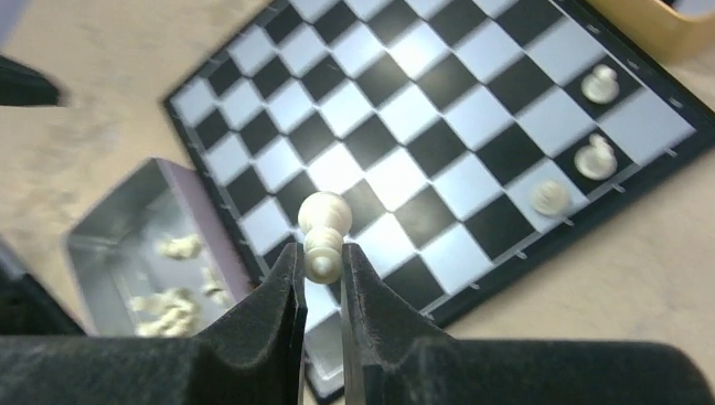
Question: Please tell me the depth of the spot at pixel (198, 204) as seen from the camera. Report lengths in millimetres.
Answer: 343

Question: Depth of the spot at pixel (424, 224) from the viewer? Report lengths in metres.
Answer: 0.30

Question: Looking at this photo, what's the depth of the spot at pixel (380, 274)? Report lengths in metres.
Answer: 0.30

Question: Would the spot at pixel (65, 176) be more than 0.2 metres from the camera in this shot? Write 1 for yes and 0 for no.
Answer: 1

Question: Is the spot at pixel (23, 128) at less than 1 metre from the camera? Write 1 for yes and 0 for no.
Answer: 1

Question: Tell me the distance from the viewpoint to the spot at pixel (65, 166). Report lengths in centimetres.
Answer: 45

